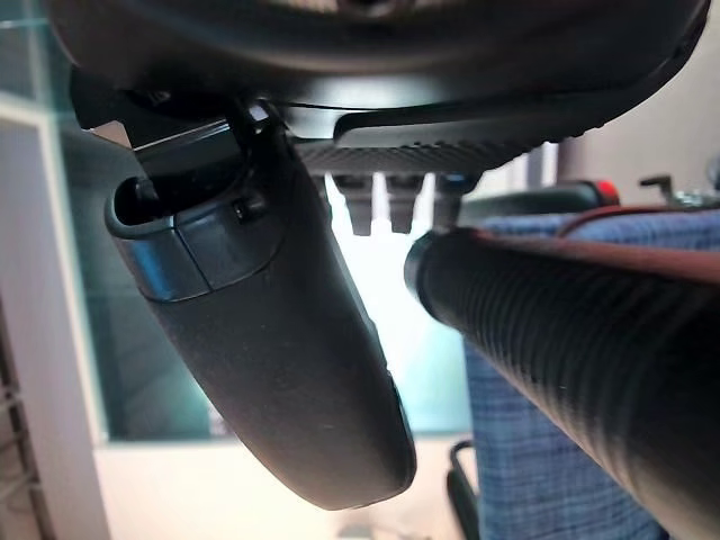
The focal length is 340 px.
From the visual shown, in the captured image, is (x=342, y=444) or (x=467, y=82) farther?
(x=342, y=444)

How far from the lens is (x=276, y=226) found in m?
0.062

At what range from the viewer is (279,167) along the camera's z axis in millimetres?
61

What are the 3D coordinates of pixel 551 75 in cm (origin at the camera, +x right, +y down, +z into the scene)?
(2.8, -2.9, 4.9)

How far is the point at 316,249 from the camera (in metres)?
0.068

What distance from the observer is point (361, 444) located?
88 millimetres

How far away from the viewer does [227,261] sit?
6.1 centimetres

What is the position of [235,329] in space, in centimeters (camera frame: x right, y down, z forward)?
(-2.5, 1.0, 6.8)

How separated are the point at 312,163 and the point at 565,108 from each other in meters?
0.049

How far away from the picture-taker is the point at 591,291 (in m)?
0.060

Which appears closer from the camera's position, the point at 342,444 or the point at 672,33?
the point at 672,33

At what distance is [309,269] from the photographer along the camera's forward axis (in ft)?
0.221

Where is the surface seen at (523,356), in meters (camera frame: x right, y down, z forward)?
(0.034, 0.016, 0.071)

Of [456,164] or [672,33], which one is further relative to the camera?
[456,164]

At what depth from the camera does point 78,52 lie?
0.145 ft

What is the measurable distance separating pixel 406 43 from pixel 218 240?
42 mm

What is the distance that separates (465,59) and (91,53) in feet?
0.162

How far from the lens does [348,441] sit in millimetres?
86

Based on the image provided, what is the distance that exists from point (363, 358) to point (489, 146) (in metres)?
0.052

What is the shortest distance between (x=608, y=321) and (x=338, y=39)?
5.9cm
